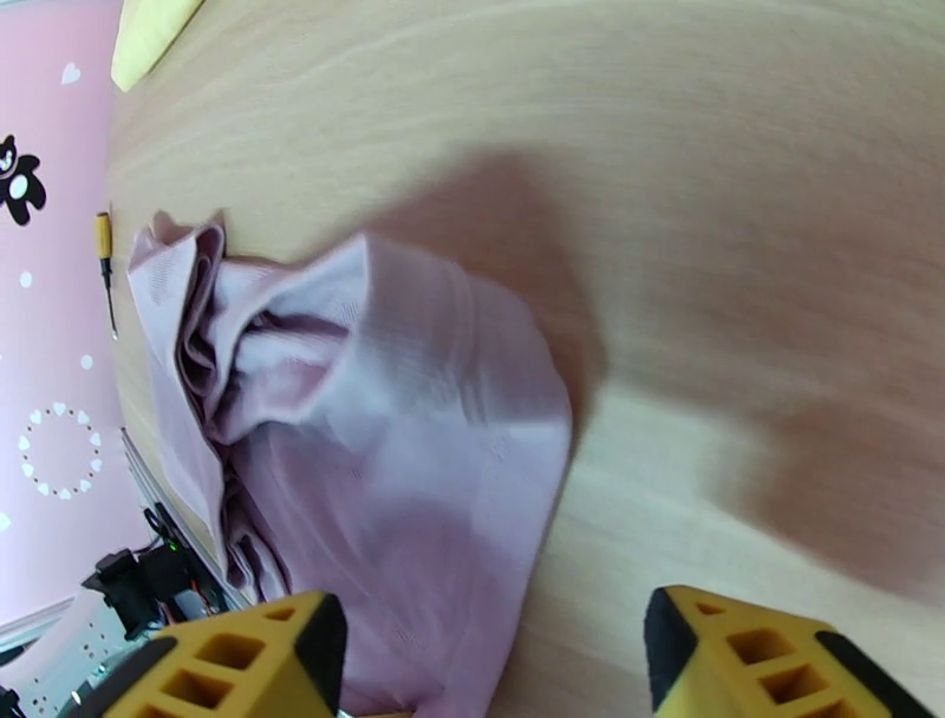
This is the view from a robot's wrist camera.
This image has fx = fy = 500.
(1) What distance along the pointing axis separates the jaws from the tan cloth at column 148, row 31 in inches? Round it. Just the number.
Solution: 10
(2) Distance of the lilac cloth at column 390, row 474 from the lens in inches? Round it. Just the number.
Solution: 7
(3) In the wrist camera image, does the gripper need to move up or down to point straight at the tan cloth at column 148, row 31?
Solution: up
(4) Relative to my gripper, is the lilac cloth at column 390, row 474 on the left or the right?
Solution: left
